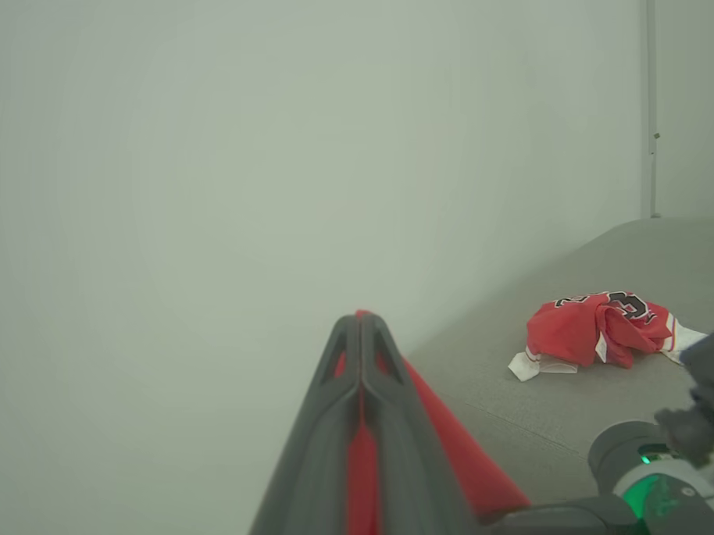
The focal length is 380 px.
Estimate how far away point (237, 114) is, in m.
0.606
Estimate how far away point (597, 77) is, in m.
1.282
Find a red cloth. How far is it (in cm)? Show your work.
Pixel: (587, 326)
Opposite edges: (599, 357), (602, 293)
Span in the image = √((602 - 599)² + (357 - 293)²) = 64 px
Real span ≈ 8.8 cm
Depth = focal length · real span / span in the image = 380 · 8.8 / 64 = 52.3 cm
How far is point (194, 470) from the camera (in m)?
0.669
